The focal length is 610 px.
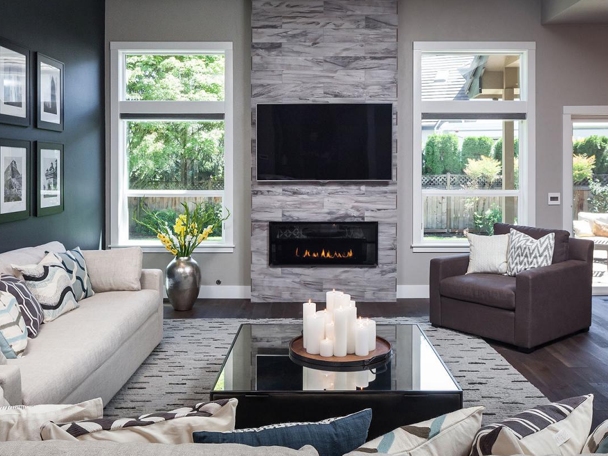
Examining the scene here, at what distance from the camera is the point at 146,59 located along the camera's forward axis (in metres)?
6.26

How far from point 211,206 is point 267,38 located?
1763 mm

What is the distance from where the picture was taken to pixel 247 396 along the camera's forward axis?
8.34ft

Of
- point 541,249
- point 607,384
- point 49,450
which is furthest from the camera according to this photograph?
point 541,249

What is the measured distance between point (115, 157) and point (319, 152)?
6.86ft

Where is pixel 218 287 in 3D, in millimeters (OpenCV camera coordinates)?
(-889, 621, 6311)

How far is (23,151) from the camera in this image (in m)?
4.37

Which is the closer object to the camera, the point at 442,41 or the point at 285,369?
the point at 285,369

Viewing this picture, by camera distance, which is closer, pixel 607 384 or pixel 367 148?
pixel 607 384

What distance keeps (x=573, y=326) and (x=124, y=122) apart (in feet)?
15.1

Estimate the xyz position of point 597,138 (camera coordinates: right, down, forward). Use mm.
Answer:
(3071, -941, 6425)

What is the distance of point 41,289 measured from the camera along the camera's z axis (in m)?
3.53

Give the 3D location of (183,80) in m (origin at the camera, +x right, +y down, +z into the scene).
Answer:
(-1.23, -1.51, 6.24)

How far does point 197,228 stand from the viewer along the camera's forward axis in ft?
19.2

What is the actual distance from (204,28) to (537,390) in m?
4.61

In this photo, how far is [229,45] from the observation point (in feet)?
20.2

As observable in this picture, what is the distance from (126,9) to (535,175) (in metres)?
4.49

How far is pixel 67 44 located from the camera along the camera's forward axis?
5208 mm

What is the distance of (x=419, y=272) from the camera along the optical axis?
20.8ft

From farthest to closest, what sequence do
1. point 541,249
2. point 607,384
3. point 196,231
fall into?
1. point 196,231
2. point 541,249
3. point 607,384

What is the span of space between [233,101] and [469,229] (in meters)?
2.78

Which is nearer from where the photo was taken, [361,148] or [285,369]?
[285,369]

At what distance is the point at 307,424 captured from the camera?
125 centimetres
